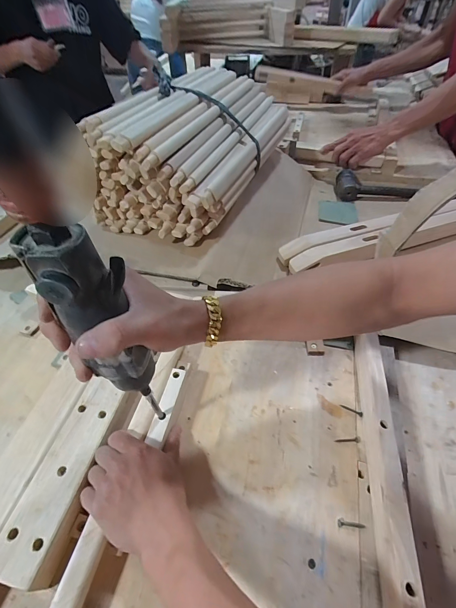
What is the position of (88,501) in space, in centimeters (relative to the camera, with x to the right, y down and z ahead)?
(-14.4, 20.3, 30.5)

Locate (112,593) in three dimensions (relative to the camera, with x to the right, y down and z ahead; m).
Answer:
(-0.114, 0.289, 0.296)

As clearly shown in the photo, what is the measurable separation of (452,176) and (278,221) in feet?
1.134

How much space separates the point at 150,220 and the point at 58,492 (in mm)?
423

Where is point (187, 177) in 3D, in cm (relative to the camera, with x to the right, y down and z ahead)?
(-6.4, -20.0, 46.7)

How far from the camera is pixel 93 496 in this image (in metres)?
0.302

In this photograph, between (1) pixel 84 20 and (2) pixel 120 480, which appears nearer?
(2) pixel 120 480

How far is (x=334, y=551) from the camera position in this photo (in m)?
0.311

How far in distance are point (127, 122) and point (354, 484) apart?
59.8 cm

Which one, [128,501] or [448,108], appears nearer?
[128,501]

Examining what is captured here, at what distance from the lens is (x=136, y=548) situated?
276mm

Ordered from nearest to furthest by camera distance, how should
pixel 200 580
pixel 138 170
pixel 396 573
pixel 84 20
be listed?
pixel 200 580, pixel 396 573, pixel 138 170, pixel 84 20

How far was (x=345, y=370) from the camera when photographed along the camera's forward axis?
448 mm

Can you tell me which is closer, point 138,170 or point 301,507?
point 301,507

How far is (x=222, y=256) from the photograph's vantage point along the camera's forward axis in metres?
0.529

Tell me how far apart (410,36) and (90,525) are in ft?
9.263

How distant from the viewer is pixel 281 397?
42.3 cm

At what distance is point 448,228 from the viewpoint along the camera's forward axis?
25.43 inches

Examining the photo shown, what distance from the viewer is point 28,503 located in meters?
0.312

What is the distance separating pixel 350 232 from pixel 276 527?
1.677 ft

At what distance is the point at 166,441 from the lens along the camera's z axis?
358 millimetres

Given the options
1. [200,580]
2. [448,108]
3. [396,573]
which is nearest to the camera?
[200,580]

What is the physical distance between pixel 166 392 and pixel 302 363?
0.208 meters
